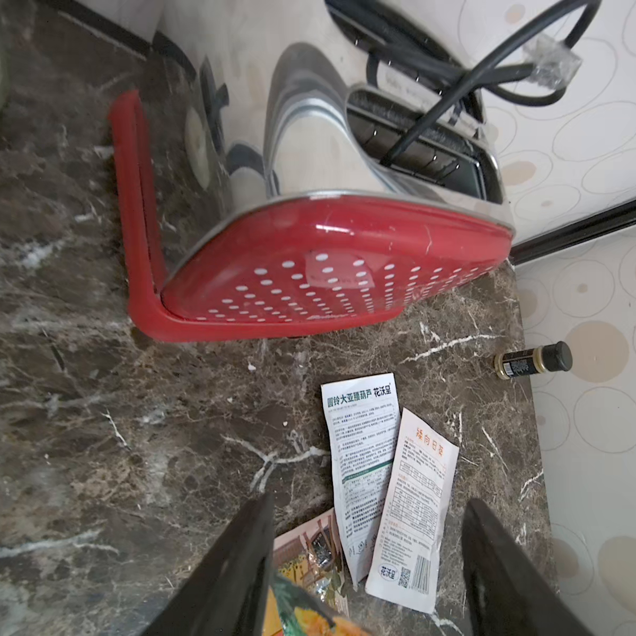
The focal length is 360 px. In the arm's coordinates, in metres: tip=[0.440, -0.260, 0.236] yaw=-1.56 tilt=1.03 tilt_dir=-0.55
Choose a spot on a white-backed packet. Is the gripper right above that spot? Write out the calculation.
White-backed packet: at (407, 546)
Spot straight below the gripper: (156, 478)
Offset right in the picture ≈ 0.244 m
Offset up in the picture ≈ -0.071 m
Picture right, in the arm's axes = (cos(yaw), sin(yaw)) = (cos(-1.56), sin(-1.56)) = (0.011, -1.000)
Picture up, in the arm's axes = (-sin(yaw), cos(yaw)) = (1.000, 0.011)
Move = offset right · picture right + offset up · picture up = 0.244 · (0.011, -1.000) + (-0.071) · (1.000, 0.011) = (-0.068, -0.245) m
Target = tip + move = (0.440, -0.260) + (-0.068, -0.245) = (0.372, -0.505) m
Distance to move = √((-0.068)² + (-0.245)²) = 0.254 m
Lined up (within 0.02 m)? 0.254 ≥ 0.02, so no
